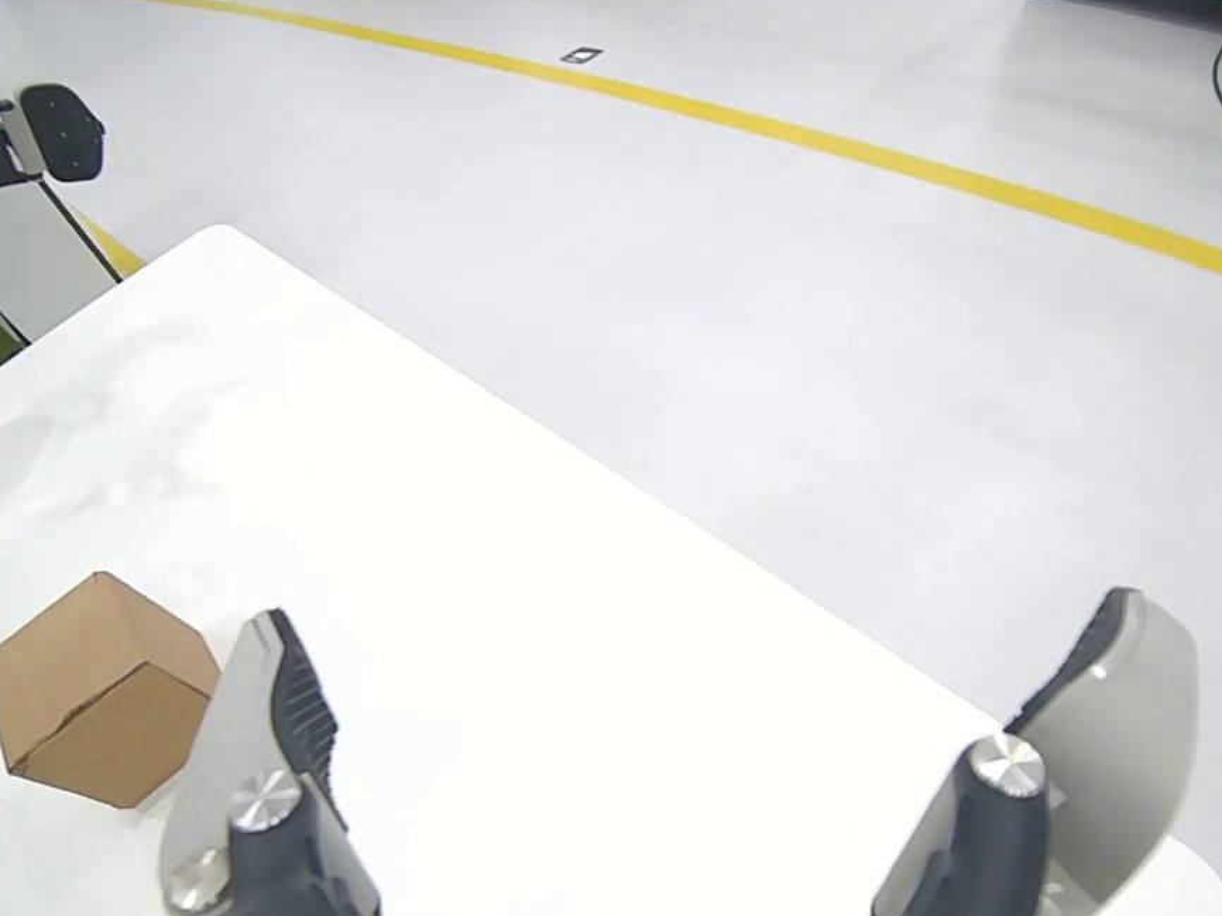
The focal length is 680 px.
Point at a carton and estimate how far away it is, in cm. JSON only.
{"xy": [95, 696], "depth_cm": 32.0}
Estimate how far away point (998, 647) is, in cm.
97.7
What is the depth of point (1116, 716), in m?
0.08
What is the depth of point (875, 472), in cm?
117.6
